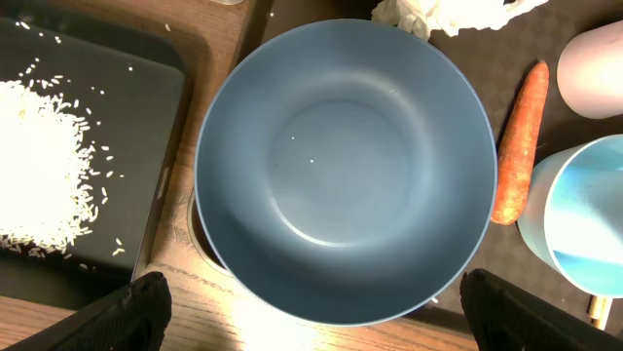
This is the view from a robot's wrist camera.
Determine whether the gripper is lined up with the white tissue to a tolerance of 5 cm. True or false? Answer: false
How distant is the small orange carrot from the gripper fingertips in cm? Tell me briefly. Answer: Around 22.5 cm to the small orange carrot.
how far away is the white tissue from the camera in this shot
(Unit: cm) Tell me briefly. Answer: 23.5 cm from the camera.
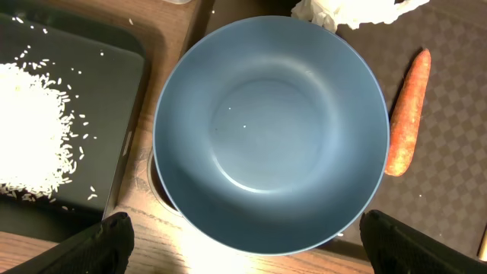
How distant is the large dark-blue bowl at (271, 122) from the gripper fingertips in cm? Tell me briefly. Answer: Around 16.6 cm to the large dark-blue bowl.
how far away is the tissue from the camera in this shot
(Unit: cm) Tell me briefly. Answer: 23.4 cm from the camera.
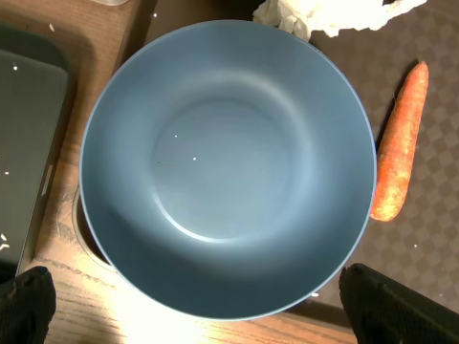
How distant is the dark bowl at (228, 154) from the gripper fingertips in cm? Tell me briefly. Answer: Around 16.6 cm to the dark bowl.
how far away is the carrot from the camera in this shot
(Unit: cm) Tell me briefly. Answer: 24.4 cm from the camera.
